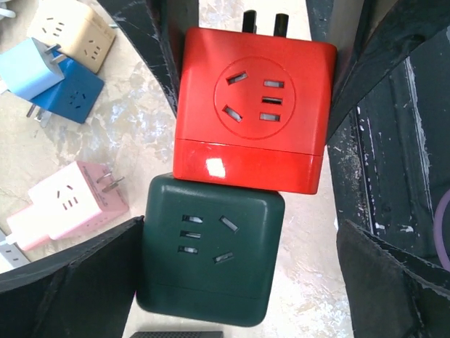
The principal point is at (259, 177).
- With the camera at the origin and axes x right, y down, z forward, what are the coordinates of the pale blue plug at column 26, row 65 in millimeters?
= (-218, -105, 289)
